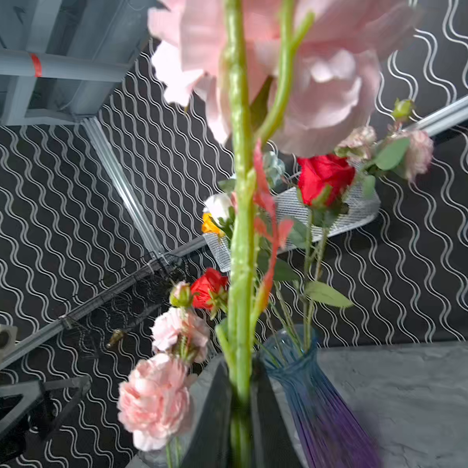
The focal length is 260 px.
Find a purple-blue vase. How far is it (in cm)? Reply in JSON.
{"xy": [337, 445], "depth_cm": 37.7}
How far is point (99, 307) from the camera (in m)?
0.803
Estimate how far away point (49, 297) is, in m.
0.726
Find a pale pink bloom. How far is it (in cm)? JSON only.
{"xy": [155, 397], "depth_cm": 23.7}
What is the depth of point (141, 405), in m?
0.231
